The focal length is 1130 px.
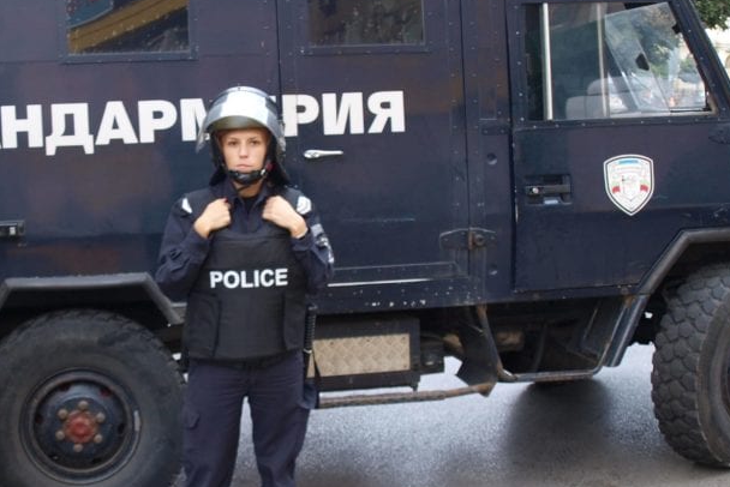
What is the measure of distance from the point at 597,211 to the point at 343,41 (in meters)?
1.39

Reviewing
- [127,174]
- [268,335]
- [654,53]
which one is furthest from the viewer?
[654,53]

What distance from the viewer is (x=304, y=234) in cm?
369

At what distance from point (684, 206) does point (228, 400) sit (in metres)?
2.53

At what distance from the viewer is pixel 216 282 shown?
372 centimetres

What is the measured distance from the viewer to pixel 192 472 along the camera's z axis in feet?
12.7

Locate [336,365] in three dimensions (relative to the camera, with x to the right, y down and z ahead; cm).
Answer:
(-12, 52, 488)

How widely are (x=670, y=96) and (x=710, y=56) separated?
0.91 ft

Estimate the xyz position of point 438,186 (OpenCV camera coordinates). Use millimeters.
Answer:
(312, -245, 4864)

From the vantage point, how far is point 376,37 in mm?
4743

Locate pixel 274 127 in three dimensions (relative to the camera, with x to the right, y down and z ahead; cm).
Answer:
(-30, -38, 365)

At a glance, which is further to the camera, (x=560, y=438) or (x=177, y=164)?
(x=560, y=438)

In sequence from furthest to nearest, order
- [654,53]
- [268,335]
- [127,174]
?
[654,53] → [127,174] → [268,335]

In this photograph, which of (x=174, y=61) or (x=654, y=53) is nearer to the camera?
(x=174, y=61)

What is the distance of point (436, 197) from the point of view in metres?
4.86

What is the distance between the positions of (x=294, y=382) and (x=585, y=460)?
2.28 m

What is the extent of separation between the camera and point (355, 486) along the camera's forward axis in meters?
5.28

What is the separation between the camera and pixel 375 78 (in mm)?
4727

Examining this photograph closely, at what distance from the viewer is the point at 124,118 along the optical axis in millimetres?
4439

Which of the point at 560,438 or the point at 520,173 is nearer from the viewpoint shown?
the point at 520,173

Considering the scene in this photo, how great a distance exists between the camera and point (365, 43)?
15.5 ft

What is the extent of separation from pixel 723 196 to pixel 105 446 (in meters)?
3.03

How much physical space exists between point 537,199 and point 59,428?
7.43 feet
